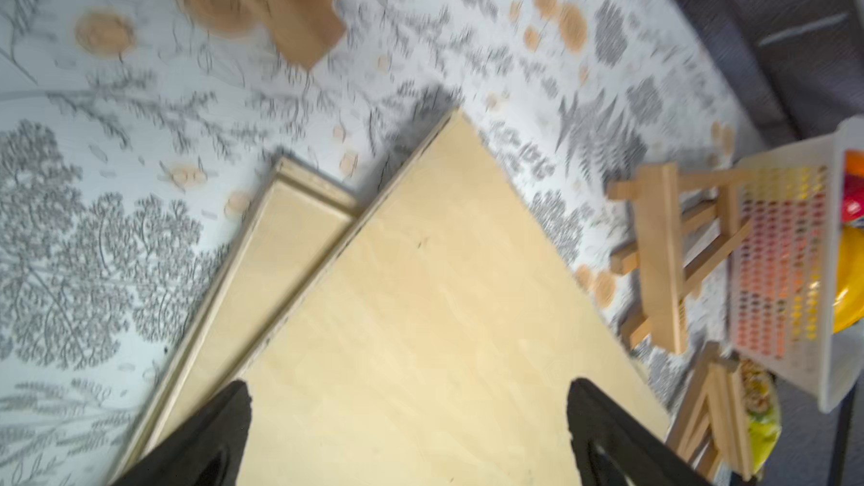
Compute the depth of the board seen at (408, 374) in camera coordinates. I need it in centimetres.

~22.3 cm

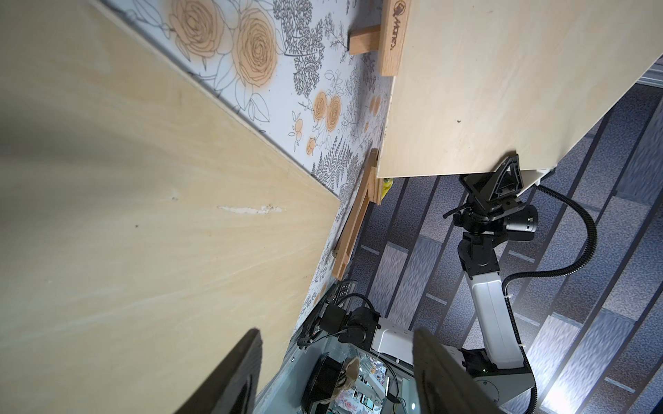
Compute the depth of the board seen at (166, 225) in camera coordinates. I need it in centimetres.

~11.7 cm

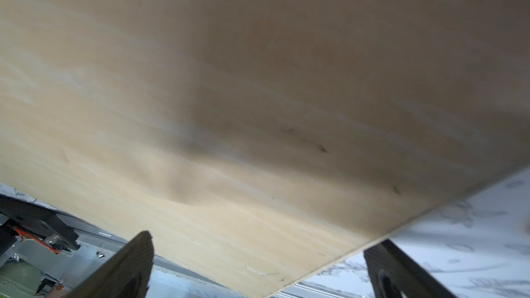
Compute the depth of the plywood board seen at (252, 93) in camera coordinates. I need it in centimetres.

~5.9 cm

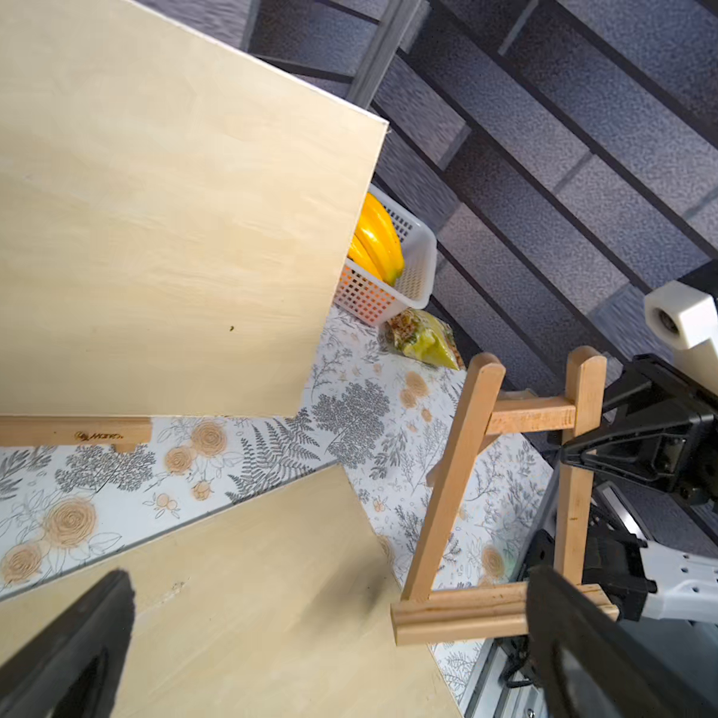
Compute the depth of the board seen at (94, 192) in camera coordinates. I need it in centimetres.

~28.2 cm

